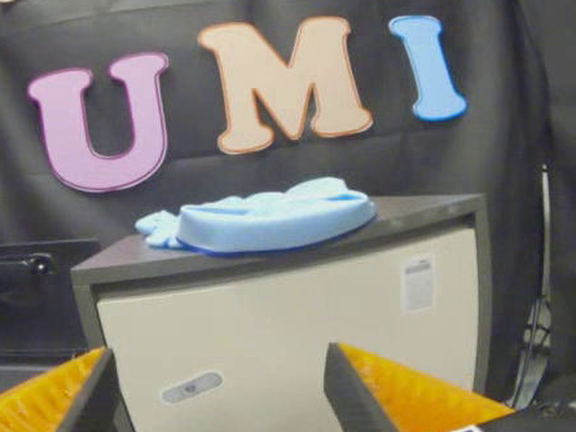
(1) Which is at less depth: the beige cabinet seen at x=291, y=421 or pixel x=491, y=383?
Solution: The beige cabinet seen at x=291, y=421.
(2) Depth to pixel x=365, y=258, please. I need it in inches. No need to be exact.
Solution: 14 in.
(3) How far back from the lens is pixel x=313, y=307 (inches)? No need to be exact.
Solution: 14 in.
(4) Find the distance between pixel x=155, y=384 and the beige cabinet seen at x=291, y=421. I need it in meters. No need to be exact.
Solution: 0.14 m.
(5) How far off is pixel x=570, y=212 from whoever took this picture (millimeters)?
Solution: 1026 mm.
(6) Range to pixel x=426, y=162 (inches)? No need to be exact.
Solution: 35 in.
